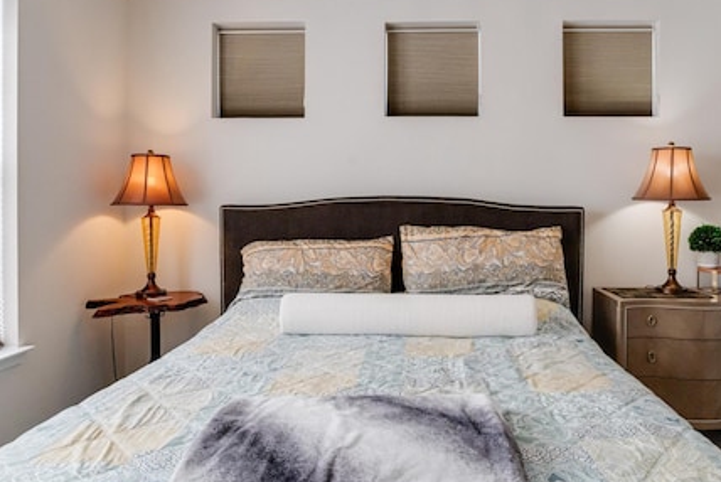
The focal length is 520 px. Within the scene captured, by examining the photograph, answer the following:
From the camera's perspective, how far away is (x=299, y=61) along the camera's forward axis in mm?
3144

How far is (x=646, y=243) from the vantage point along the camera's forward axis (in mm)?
2869

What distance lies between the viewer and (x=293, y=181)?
3.11 m

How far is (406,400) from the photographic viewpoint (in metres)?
1.35

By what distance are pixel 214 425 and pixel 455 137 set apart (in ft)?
7.10

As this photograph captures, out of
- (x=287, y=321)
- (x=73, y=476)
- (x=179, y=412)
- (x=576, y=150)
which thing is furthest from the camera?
(x=576, y=150)

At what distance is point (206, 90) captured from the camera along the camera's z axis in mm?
3155

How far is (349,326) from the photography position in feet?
7.34

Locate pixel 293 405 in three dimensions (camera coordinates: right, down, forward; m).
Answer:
(-0.16, 0.40, 1.34)

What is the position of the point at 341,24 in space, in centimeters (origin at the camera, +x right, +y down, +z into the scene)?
(-11, -127, 300)

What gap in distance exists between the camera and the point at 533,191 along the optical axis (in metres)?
2.92

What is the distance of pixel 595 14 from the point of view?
280 centimetres

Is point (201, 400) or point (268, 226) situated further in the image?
point (268, 226)

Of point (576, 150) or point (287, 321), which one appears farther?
point (576, 150)

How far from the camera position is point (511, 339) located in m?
2.10

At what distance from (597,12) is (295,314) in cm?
236

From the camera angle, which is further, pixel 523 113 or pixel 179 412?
pixel 523 113

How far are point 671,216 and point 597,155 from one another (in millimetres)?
524

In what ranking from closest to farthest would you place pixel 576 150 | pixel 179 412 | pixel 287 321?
pixel 179 412 < pixel 287 321 < pixel 576 150

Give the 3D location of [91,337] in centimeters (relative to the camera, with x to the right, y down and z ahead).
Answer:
(-142, 51, 305)

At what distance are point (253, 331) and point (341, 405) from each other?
1048 millimetres

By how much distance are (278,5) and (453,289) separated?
1936mm

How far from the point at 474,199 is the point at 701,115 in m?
1.40
